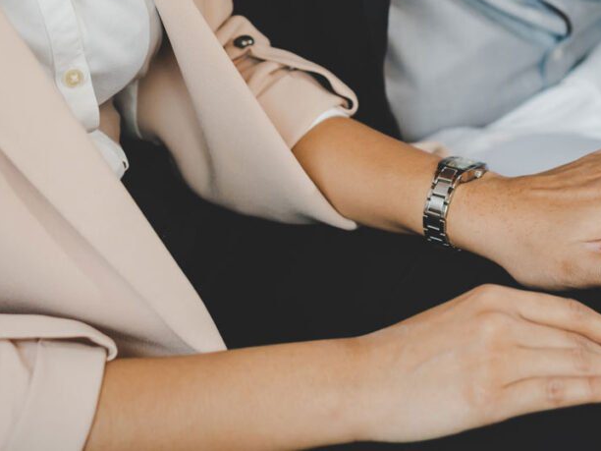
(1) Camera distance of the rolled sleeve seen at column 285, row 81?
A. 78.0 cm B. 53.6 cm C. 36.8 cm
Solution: A
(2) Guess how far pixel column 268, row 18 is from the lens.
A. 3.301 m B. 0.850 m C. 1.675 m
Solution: B
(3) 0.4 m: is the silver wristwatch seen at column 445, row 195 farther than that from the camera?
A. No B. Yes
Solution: B
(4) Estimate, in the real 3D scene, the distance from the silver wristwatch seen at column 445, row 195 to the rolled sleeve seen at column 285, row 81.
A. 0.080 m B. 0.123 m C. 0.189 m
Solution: B
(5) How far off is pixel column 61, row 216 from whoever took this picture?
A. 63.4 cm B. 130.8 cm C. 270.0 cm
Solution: A
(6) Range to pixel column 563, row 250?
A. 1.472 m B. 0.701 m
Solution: B
